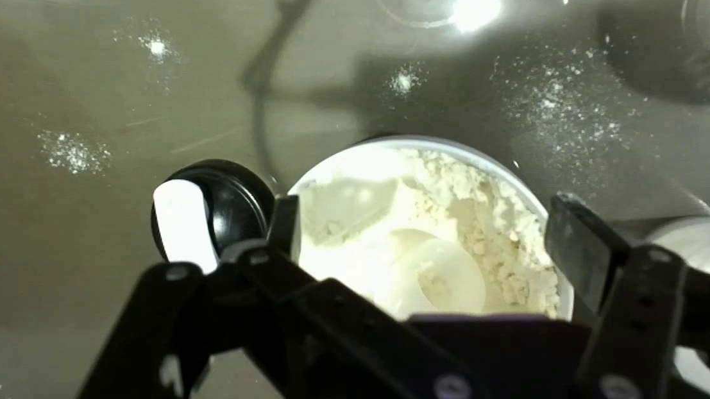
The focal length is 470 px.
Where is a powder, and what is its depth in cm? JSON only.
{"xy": [374, 213], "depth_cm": 27.6}
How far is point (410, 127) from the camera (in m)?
0.298
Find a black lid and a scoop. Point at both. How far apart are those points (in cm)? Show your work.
Black lid: pixel (237, 192), depth ≈ 31.5 cm
Scoop: pixel (434, 279), depth ≈ 29.1 cm
Difference across the image ≈ 13.7 cm
Depth difference = 31.5 - 29.1 = 2.4 cm
Total distance = √(difference across the image² + depth difference²) = √(13.7² + 2.4²) = 13.9 cm
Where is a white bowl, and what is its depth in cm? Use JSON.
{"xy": [465, 154], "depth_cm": 22.9}
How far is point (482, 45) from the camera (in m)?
0.276
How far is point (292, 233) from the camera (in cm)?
13.2
